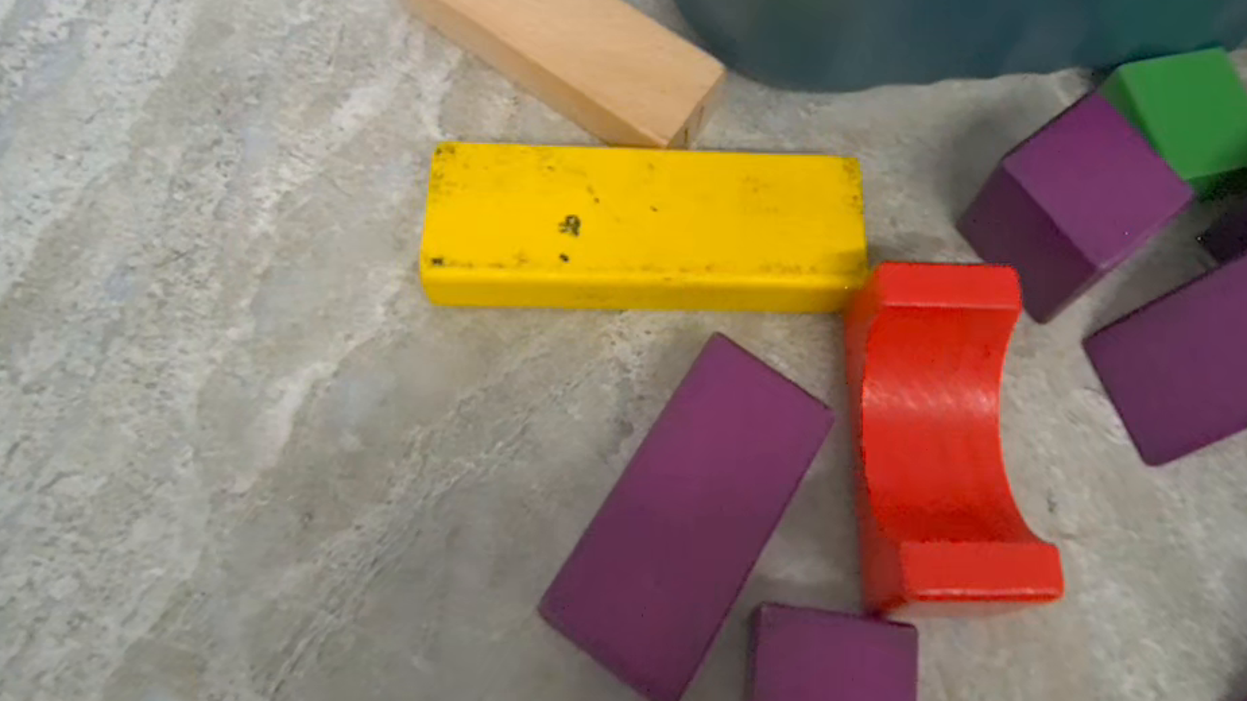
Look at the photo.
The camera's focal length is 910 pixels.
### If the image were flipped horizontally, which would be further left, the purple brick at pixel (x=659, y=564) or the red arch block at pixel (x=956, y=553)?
the red arch block

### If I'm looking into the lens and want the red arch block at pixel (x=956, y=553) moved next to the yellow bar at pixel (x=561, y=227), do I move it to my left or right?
right

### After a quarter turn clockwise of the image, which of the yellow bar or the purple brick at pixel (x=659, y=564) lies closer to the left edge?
the purple brick

